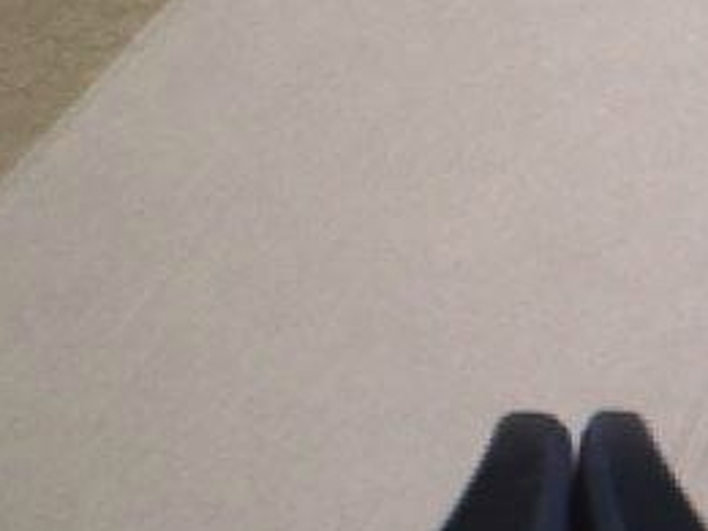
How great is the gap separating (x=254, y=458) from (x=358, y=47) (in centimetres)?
11.9

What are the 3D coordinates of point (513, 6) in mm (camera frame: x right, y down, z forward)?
(45, -74, 378)

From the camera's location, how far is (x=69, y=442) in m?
0.316

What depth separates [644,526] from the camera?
9.6 centimetres

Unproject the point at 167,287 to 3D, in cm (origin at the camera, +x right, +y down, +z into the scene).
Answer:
(-4.4, 0.5, 33.4)

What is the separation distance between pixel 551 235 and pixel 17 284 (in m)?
0.128

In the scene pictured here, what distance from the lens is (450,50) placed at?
0.370 m

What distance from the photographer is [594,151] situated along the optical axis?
1.161 ft

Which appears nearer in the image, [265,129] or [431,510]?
[431,510]

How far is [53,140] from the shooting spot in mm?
355

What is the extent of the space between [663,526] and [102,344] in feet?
0.800

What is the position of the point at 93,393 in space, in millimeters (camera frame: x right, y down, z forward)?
(-58, 28, 321)

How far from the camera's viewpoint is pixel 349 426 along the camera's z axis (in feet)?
1.035

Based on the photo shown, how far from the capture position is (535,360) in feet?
1.059

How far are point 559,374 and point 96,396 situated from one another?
10.6 cm

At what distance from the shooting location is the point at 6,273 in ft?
1.104

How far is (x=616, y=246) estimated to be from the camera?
0.339 meters

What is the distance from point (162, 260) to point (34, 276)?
0.029m
